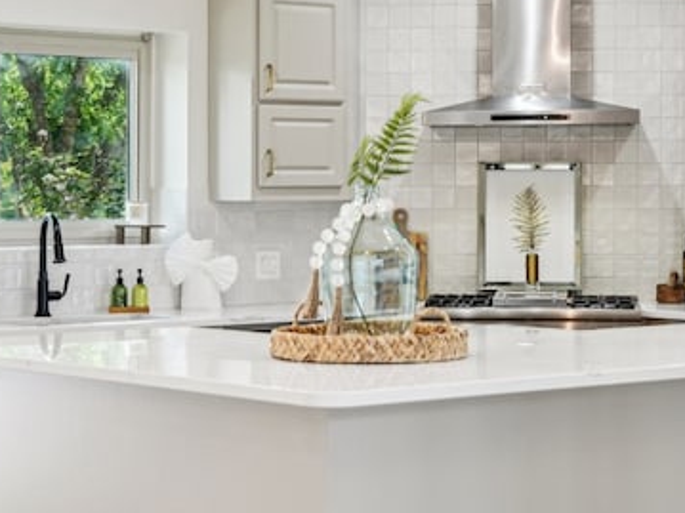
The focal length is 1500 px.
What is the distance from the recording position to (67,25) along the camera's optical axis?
5741mm

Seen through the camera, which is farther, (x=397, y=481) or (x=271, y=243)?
(x=271, y=243)

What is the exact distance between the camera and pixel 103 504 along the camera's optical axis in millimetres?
3316

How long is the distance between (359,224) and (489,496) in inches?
24.4

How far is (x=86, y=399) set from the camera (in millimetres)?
3368

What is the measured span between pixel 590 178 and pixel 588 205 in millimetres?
114

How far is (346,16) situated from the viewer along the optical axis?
6061mm

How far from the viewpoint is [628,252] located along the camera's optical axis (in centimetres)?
632

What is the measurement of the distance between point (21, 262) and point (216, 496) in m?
2.77

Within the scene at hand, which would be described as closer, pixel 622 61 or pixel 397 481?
pixel 397 481

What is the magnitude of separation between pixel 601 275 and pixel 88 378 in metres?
3.53

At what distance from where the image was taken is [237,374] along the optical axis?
285cm

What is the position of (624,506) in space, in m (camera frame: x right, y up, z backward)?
(0.62, -0.55, -3.29)

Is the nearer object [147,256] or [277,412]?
[277,412]

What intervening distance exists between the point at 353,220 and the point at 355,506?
608 millimetres

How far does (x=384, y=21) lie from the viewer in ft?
20.7

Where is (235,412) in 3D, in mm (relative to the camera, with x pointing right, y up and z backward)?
(-209, -308, -2989)

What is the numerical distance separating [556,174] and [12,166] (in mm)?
2225

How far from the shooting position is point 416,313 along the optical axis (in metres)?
3.30

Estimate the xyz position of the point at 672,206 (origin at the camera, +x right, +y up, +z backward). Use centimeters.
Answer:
(139, 21, -627)

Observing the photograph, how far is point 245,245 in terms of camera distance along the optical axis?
244 inches
